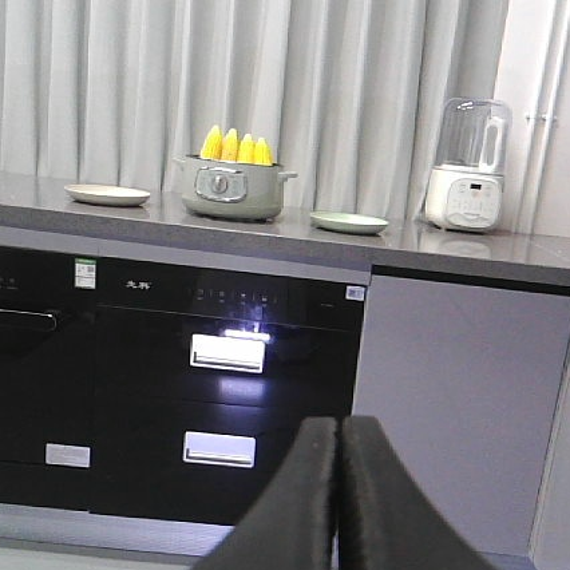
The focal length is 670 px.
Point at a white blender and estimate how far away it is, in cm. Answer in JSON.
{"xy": [466, 181], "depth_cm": 181.8}
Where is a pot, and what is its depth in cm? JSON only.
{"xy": [218, 187], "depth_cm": 149.9}
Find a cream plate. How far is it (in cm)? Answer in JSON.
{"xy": [99, 194], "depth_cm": 154.8}
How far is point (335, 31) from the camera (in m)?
1.936
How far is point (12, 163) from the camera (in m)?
2.017
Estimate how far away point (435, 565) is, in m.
0.074
